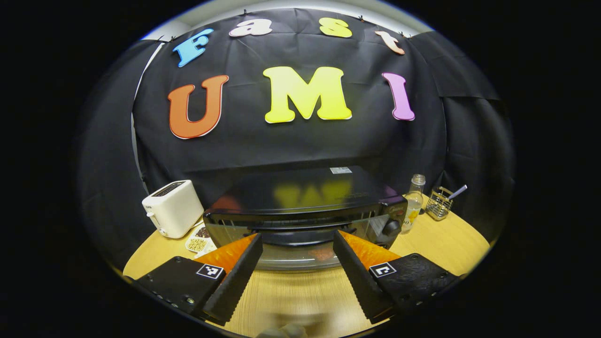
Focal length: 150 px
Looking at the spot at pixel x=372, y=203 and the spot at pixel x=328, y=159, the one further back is the spot at pixel x=328, y=159.
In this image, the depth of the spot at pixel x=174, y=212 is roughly 31.9 centimetres.
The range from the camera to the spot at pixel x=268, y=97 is 48.8 centimetres.
